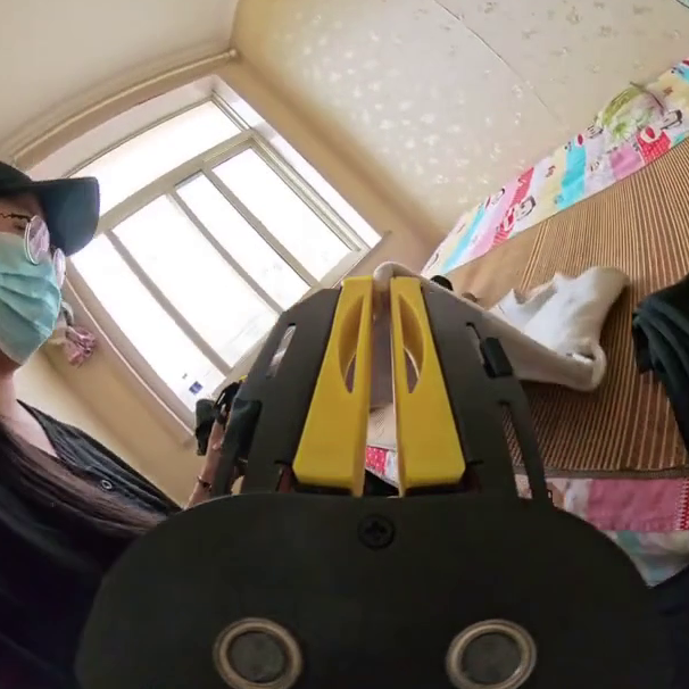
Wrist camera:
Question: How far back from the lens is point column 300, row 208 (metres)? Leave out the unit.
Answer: 2.13

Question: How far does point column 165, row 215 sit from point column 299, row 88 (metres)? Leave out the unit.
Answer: 1.31

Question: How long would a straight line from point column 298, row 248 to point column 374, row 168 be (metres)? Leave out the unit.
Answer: 0.78

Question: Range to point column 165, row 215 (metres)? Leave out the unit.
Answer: 1.79

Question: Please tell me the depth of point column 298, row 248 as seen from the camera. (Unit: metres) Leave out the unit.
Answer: 2.06

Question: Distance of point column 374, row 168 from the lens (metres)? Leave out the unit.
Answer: 2.00

